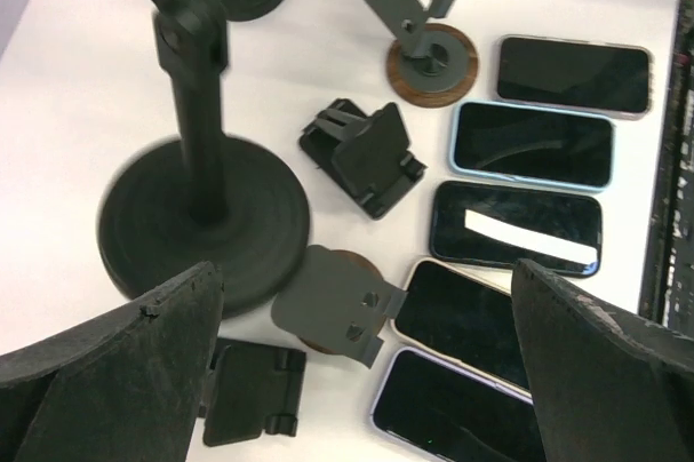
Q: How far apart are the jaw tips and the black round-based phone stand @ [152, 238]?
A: Around 15.6 centimetres to the black round-based phone stand @ [152, 238].
